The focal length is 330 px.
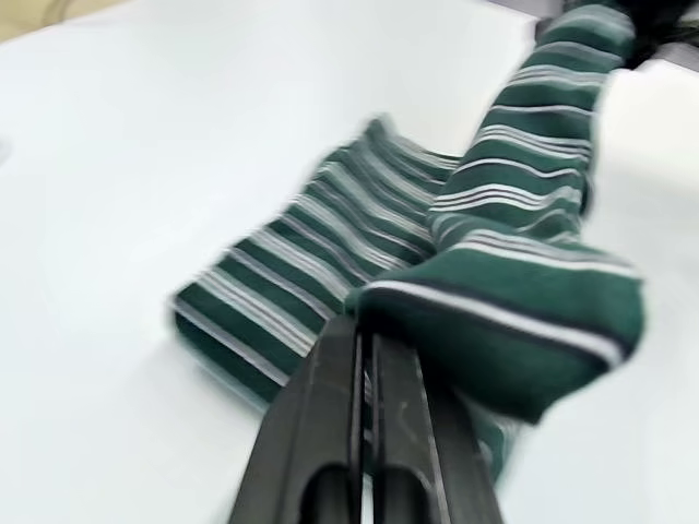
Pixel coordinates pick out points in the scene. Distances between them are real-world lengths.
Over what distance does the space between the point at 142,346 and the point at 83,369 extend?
0.084 feet

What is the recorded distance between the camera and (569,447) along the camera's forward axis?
0.158 metres

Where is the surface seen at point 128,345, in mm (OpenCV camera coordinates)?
(-110, 29, 159)

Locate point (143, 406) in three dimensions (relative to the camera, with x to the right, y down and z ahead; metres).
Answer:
(-0.094, 0.054, 0.146)

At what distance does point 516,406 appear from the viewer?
0.064 m

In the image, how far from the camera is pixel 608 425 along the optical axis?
167 mm

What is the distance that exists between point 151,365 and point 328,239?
0.371 feet

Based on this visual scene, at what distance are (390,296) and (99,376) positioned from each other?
0.154 metres

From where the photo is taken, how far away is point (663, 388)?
0.601 feet

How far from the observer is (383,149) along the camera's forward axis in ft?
0.898

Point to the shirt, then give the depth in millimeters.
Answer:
(512, 251), 77 millimeters

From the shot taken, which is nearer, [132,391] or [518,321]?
[518,321]

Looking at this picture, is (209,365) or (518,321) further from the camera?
(209,365)

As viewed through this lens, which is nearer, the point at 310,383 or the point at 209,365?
the point at 310,383

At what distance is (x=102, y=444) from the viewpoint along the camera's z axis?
0.136 m

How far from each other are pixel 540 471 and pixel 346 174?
0.694 ft

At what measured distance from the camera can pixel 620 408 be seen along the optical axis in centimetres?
17.2

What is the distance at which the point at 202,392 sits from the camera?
0.495 ft
